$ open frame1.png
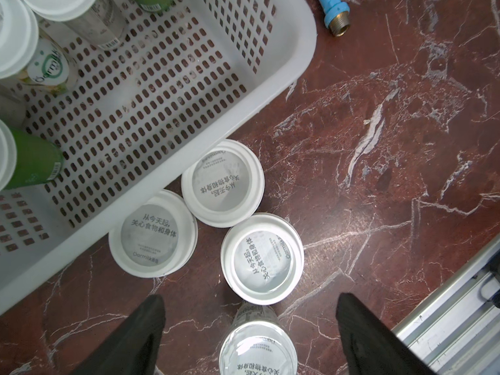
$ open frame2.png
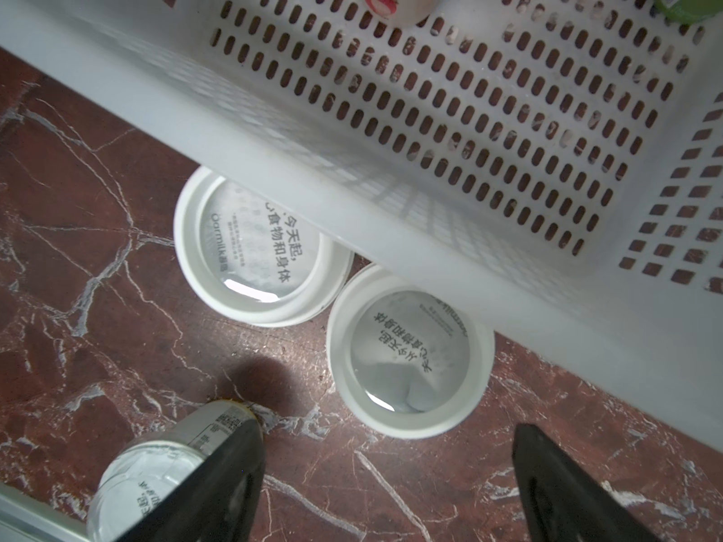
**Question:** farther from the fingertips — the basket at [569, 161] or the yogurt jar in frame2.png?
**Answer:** basket

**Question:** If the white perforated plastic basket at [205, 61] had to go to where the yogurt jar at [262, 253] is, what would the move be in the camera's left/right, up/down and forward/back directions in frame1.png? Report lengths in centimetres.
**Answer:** 6.3 to the right / 19.3 down / 6.7 back

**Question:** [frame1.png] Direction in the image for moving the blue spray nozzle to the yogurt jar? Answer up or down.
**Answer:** down

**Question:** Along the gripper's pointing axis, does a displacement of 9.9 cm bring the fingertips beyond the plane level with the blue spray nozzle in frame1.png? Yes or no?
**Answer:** No

